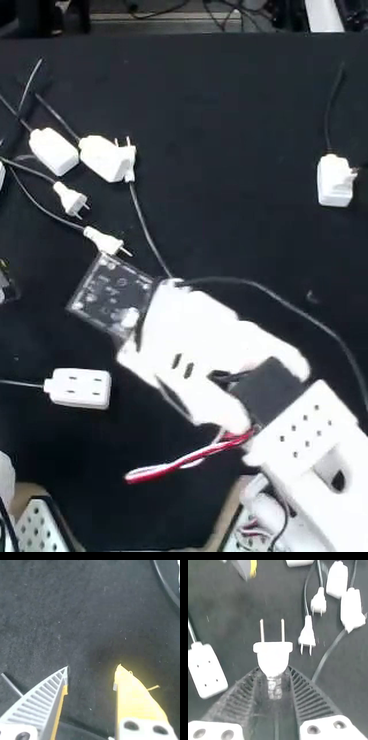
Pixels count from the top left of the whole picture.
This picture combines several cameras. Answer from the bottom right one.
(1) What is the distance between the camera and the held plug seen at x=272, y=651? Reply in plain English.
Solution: Somewhere near 11.4 cm.
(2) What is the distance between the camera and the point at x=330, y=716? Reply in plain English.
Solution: Somewhere near 8.0 cm.
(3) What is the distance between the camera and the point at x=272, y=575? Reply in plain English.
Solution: Somewhere near 25.9 cm.
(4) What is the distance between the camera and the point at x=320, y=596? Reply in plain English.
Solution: Somewhere near 26.1 cm.
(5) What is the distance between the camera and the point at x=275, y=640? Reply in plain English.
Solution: Somewhere near 23.5 cm.
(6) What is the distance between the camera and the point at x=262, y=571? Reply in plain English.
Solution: Somewhere near 25.6 cm.
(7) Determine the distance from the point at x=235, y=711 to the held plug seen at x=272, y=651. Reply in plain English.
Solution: 4.3 cm or so.
